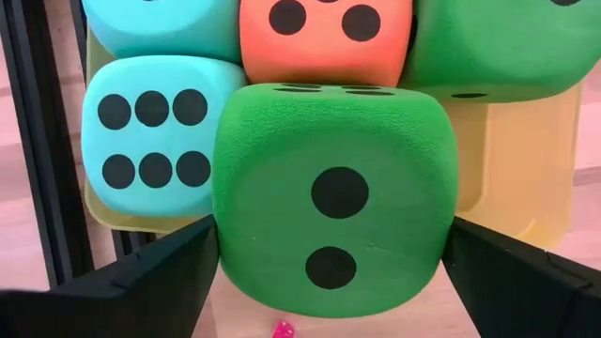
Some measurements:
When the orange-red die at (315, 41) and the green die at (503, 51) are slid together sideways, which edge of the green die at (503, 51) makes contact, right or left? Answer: Left.
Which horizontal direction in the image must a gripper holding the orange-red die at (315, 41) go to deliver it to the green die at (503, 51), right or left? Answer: Right.
